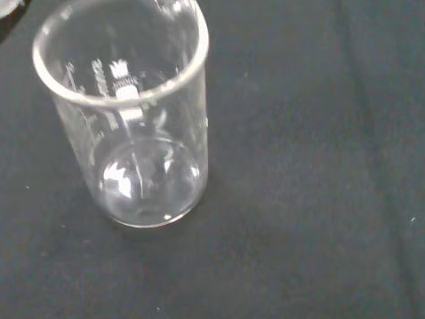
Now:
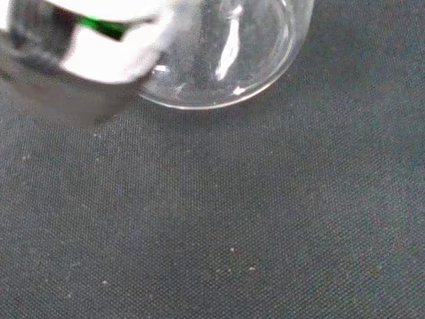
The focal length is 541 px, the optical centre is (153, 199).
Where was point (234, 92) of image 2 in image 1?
[165, 217]
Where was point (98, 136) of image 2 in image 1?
[86, 242]
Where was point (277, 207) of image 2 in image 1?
[186, 285]
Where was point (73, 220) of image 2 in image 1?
[70, 292]
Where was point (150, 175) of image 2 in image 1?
[115, 266]
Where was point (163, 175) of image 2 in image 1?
[122, 266]
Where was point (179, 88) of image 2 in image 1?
[133, 214]
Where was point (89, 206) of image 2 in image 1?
[79, 284]
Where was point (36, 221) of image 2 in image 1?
[48, 293]
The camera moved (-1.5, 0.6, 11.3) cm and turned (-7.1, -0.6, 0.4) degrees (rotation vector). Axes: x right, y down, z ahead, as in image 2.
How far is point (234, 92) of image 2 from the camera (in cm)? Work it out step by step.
Same point in image 1: (165, 217)
Lens distortion: small
With the camera's turn undone = (165, 217) rotated by (7.1, 0.6, -0.4) degrees = (171, 150)
Parallax in x = 171 - 234 = -63 px
Pixels from centre = 171 - 153 = 18 px
Depth = (focal length * move right - pixels from centre * move ahead) / parallax = (541 * (-1.5) - 18 * 11.3) / (-63) = (-811.5 - 203.4) / (-63) = -1014.9 / (-63) = 16.1 cm
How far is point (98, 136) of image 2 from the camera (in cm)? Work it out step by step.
Same point in image 1: (86, 242)
Lens distortion: small
With the camera's turn undone = (86, 242) rotated by (7.1, 0.6, -0.4) degrees = (92, 175)
Parallax in y = 175 - 136 = 39 px
Pixels from centre = 175 - 199 = -24 px
Depth = (focal length * move down - pixels from centre * move ahead) / parallax = (541 * 0.6 - (-24) * 11.3) / 39 = (324.6 - (-271.2)) / 39 = 595.8 / 39 = 15.3 cm
